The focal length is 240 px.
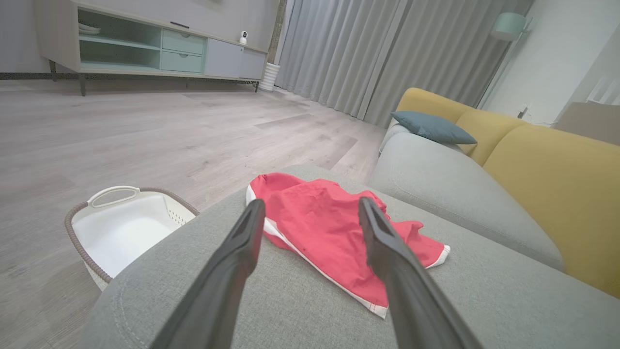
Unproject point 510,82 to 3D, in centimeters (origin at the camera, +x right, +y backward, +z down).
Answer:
(213.4, -243.5, -109.6)

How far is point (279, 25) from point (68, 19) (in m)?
2.524

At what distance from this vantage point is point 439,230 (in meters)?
0.445

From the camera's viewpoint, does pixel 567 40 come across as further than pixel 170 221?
Yes

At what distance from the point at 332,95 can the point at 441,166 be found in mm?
3186

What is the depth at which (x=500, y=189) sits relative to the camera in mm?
970

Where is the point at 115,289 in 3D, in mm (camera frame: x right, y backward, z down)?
(-191, -224, 102)

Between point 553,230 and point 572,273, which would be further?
point 553,230

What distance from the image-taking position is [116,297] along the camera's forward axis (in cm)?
21.6

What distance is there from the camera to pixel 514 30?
2461mm

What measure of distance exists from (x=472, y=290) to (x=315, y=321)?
0.228 metres

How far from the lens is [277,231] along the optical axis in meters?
0.294

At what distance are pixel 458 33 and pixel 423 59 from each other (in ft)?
1.658

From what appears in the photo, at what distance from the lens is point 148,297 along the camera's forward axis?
0.709 ft

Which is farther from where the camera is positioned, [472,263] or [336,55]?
[336,55]

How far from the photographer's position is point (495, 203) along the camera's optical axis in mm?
746

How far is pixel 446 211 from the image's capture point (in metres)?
0.664
